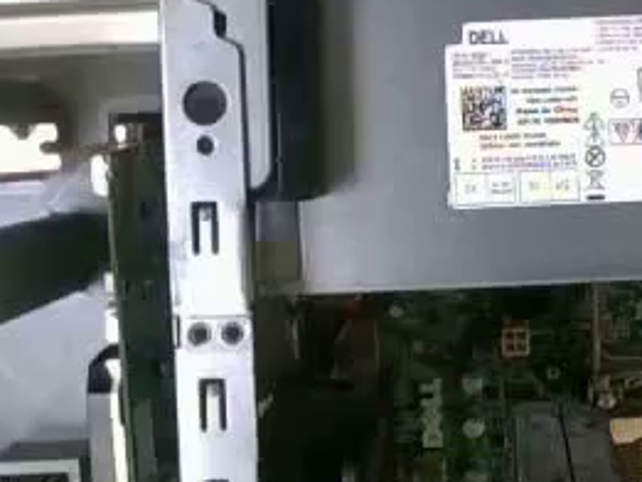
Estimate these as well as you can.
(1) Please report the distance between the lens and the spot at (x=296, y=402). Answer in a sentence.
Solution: The spot at (x=296, y=402) appears at a camera distance of 24.4 cm.
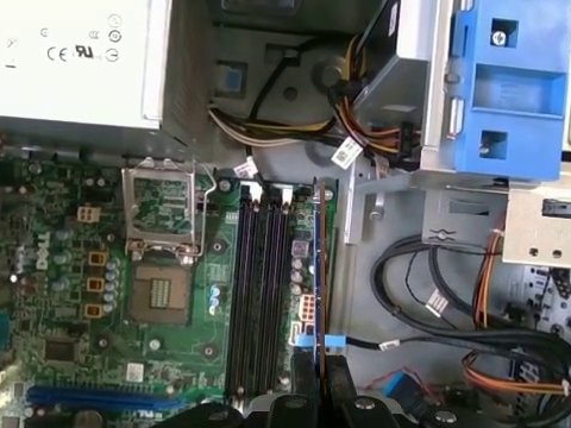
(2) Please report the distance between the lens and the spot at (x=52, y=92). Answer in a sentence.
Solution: The spot at (x=52, y=92) appears at a camera distance of 18.7 cm.
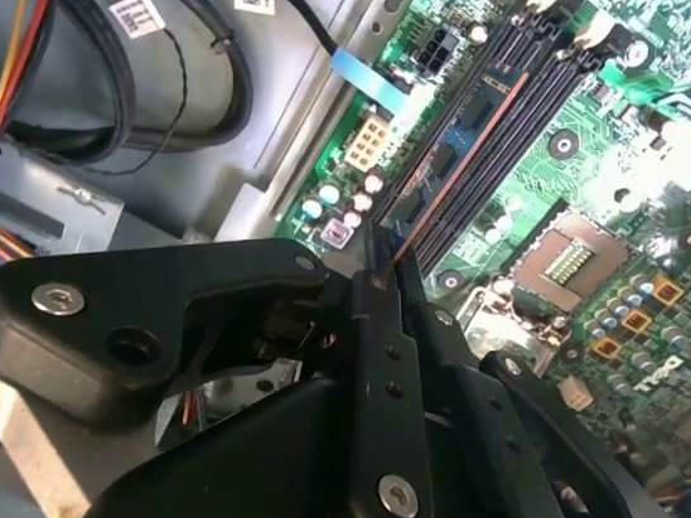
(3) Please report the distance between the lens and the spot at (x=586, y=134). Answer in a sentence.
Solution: The spot at (x=586, y=134) appears at a camera distance of 19.3 cm.
